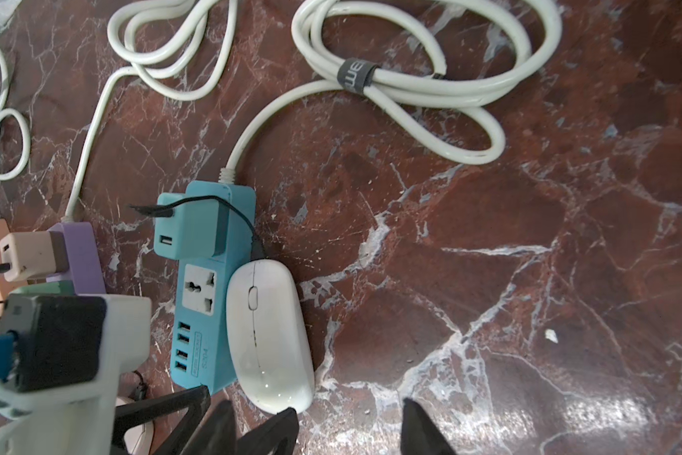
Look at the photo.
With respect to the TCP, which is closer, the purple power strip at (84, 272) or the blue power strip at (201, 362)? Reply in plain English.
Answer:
The answer is the blue power strip.
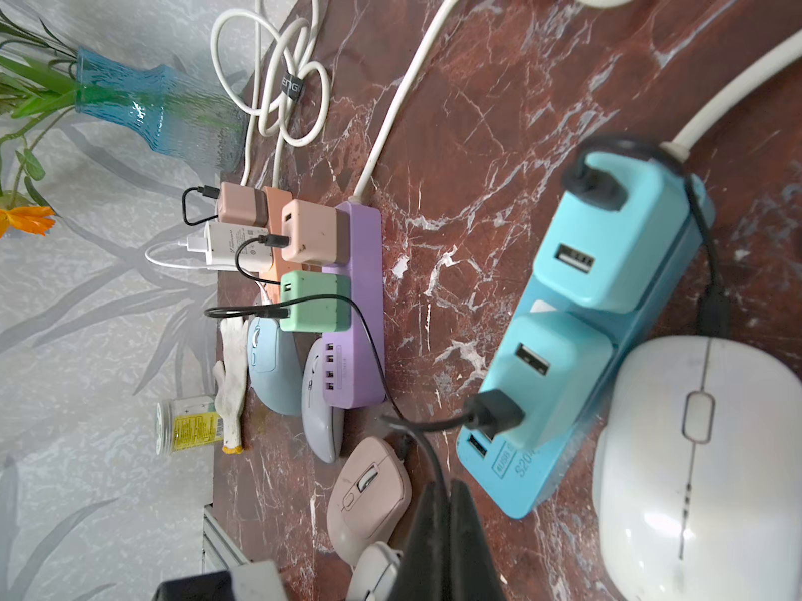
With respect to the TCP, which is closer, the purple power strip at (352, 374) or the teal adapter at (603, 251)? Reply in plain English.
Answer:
The answer is the teal adapter.
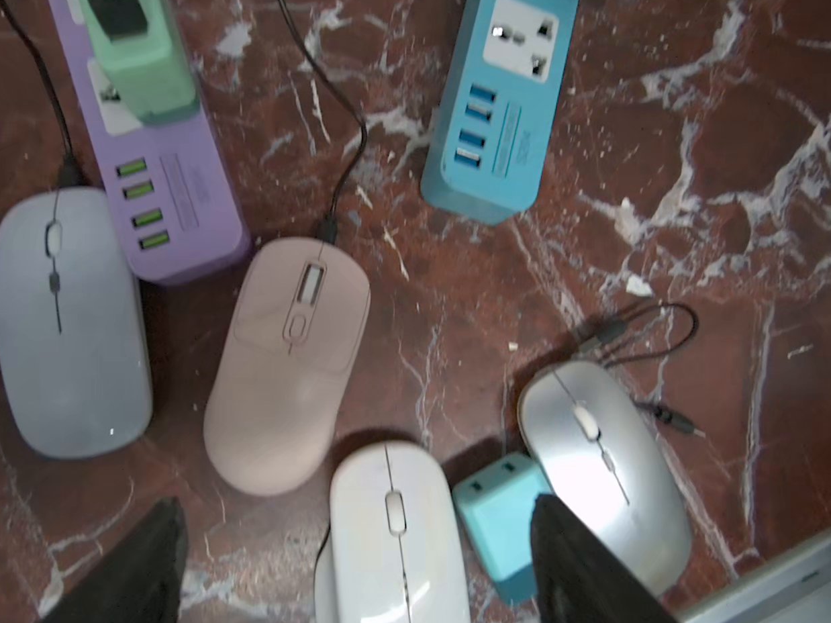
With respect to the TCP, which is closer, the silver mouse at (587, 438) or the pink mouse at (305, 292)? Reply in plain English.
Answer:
The answer is the pink mouse.
